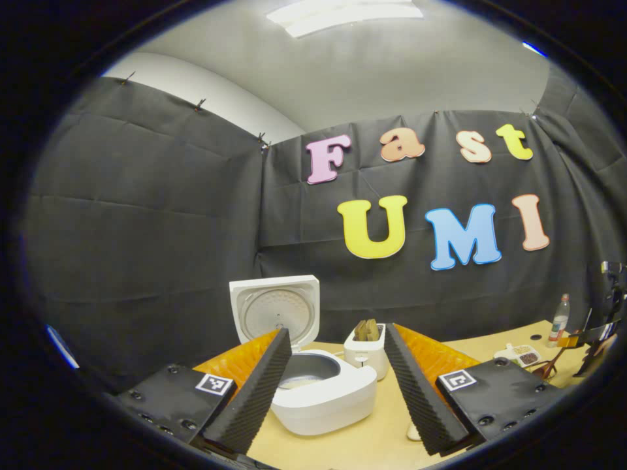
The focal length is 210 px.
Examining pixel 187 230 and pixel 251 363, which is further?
pixel 187 230

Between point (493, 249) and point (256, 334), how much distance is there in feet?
3.37

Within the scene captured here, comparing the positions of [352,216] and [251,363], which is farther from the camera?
[352,216]

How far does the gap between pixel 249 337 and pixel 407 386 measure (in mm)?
560

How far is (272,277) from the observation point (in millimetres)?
1200

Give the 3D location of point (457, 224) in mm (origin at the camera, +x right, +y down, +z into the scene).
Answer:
(666, -59, 802)

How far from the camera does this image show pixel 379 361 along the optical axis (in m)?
0.51

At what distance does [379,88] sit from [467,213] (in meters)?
2.28

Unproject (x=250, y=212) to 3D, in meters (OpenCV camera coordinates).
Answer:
(-0.403, -0.163, 1.279)

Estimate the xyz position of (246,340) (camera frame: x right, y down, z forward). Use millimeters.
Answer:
(-200, 340, 508)

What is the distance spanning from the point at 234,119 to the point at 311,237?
188.8cm

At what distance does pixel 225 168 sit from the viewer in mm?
1143

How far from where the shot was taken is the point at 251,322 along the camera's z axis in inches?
20.69

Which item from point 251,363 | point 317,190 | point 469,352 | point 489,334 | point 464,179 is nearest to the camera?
point 251,363

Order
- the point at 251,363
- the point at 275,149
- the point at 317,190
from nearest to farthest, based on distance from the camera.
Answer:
the point at 251,363 < the point at 317,190 < the point at 275,149

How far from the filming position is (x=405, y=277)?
35.28 inches

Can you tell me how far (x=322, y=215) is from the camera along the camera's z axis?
1.15 metres

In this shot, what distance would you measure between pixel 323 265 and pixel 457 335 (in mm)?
810

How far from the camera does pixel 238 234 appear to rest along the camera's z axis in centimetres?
116.0

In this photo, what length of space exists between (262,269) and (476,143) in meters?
1.51

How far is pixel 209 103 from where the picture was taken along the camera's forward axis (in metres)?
1.58

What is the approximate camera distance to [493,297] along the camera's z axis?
0.64 meters

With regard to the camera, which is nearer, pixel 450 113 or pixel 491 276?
pixel 491 276
